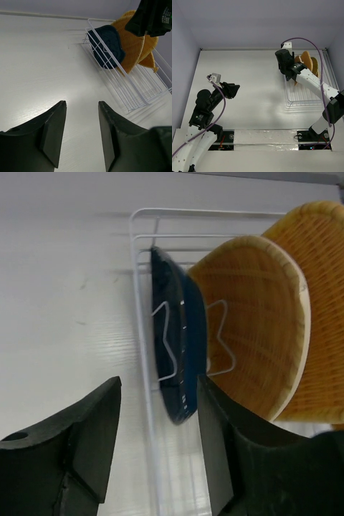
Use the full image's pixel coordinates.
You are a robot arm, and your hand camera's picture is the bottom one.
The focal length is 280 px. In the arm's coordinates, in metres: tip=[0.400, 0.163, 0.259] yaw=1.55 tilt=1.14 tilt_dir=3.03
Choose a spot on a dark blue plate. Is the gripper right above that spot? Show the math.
Dark blue plate: pixel (178, 351)
Going straight down, the gripper lands at: (132, 405)
Offset right in the image ≈ 0.032 m
Offset up in the image ≈ 0.042 m
Image right, in the arm's axes = (cos(yaw), sin(yaw)) = (cos(1.55), sin(1.55)) = (0.021, 1.000)
Image up, in the arm's axes = (-sin(yaw), cos(yaw)) = (-1.000, 0.021)
Move = offset right * image right + offset up * image up = 0.032 * (0.021, 1.000) + 0.042 * (-1.000, 0.021) = (-0.041, 0.033) m
Goal = tip + move = (0.400, 0.163) + (-0.041, 0.033) = (0.359, 0.196) m
Distance to move = sqrt((-0.041)^2 + 0.033^2) = 0.053 m
Lined up (within 0.02 m)? 0.053 >= 0.02, so no
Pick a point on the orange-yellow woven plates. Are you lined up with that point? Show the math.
Orange-yellow woven plates: pixel (253, 330)
Going straight down, the gripper lands at: (132, 405)
Offset right in the image ≈ 0.118 m
Offset up in the image ≈ 0.071 m
Image right, in the arm's axes = (cos(yaw), sin(yaw)) = (cos(1.55), sin(1.55)) = (0.021, 1.000)
Image up, in the arm's axes = (-sin(yaw), cos(yaw)) = (-1.000, 0.021)
Move = offset right * image right + offset up * image up = 0.118 * (0.021, 1.000) + 0.071 * (-1.000, 0.021) = (-0.069, 0.119) m
Goal = tip + move = (0.400, 0.163) + (-0.069, 0.119) = (0.331, 0.282) m
Distance to move = sqrt((-0.069)^2 + 0.119^2) = 0.138 m
Lined up (within 0.02 m)? 0.138 >= 0.02, so no
